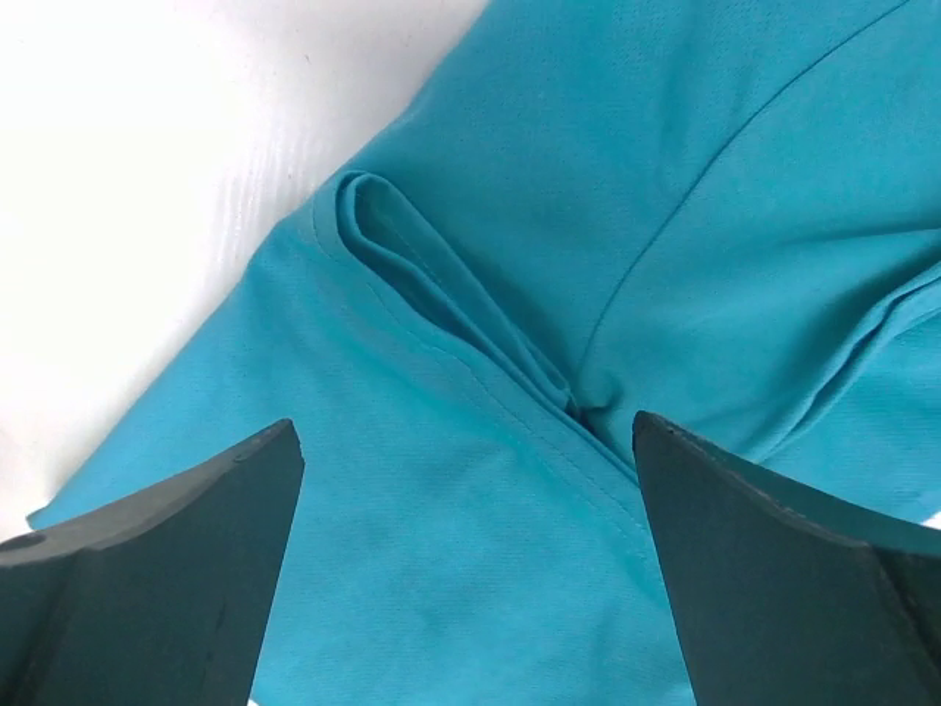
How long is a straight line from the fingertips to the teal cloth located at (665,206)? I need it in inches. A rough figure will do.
Estimated at 4 inches.

